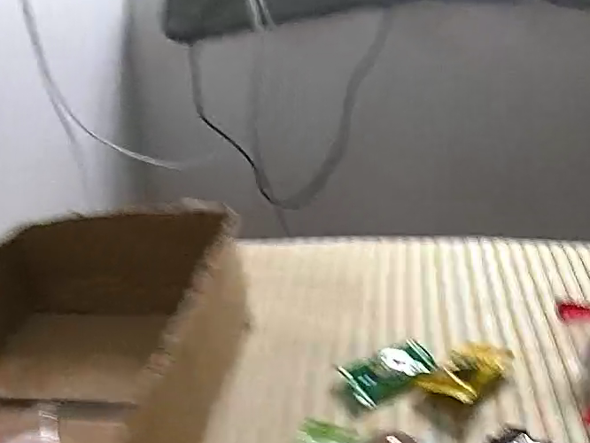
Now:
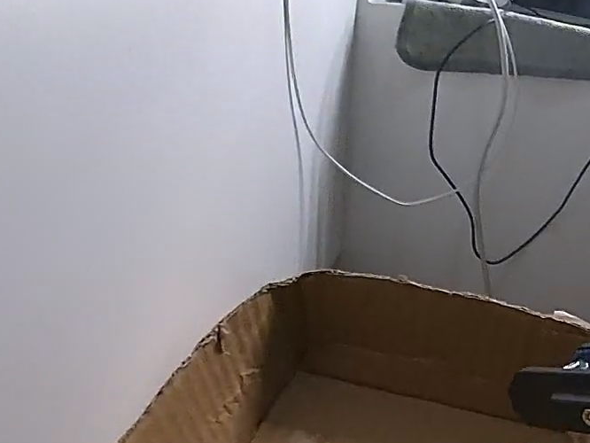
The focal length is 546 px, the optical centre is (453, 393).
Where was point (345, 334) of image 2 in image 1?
[54, 273]
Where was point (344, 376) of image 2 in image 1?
[63, 309]
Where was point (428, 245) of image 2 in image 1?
[227, 201]
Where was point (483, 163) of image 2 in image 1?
[255, 111]
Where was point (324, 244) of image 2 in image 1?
hidden
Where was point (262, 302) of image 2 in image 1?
out of view
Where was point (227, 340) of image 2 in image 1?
out of view
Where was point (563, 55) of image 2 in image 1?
out of view
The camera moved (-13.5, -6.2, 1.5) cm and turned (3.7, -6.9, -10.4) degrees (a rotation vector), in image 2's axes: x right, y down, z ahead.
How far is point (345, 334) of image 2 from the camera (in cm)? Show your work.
Match in image 1: (54, 273)
Lens distortion: too large to triangulate
Depth by eye ≈ 27.0 cm
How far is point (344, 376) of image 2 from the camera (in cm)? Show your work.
Match in image 1: (63, 309)
Lens distortion: too large to triangulate
Depth by eye ≈ 28.1 cm
